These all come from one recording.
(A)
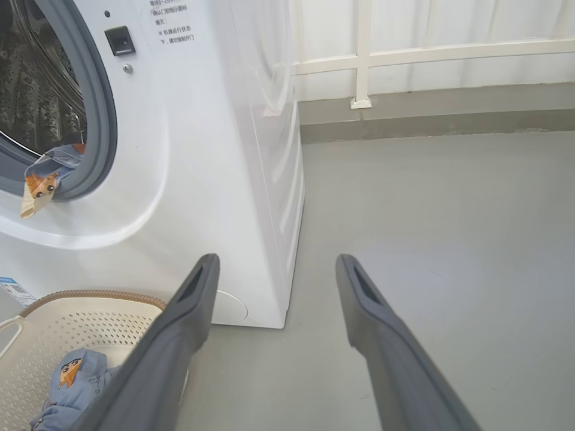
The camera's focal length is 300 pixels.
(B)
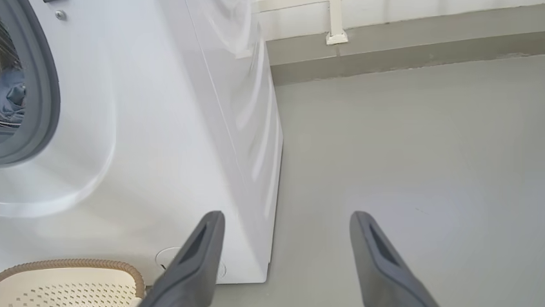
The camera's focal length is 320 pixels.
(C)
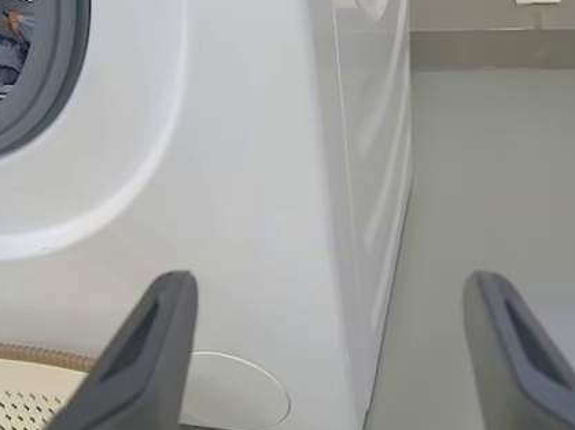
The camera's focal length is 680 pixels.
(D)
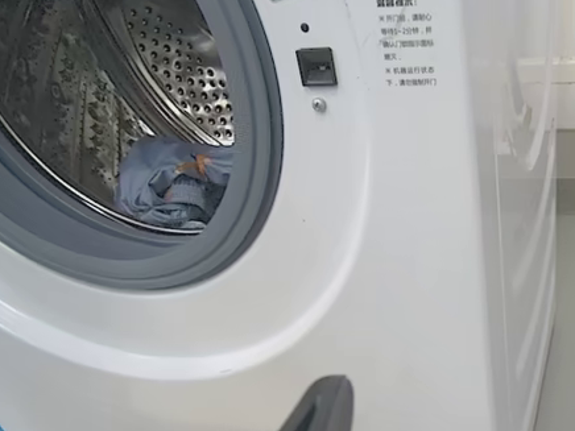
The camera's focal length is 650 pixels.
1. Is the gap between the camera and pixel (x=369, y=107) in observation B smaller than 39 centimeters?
no
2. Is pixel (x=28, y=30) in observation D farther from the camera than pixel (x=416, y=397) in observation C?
yes
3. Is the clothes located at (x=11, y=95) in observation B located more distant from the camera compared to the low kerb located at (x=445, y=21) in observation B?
no
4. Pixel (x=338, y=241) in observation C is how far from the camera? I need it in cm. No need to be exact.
42 centimeters
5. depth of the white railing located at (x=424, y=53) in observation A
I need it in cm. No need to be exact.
88 centimeters
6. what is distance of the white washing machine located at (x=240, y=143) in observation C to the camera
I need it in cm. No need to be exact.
38 centimeters
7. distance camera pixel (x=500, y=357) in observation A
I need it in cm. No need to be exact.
42 centimeters
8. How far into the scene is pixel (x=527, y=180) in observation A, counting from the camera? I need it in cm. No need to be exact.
71 centimeters
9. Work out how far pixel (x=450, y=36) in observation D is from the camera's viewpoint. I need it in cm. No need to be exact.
32 centimeters
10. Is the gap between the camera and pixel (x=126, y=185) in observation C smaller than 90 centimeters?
yes
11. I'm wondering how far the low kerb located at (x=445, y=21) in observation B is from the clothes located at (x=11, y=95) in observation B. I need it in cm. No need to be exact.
111 centimeters
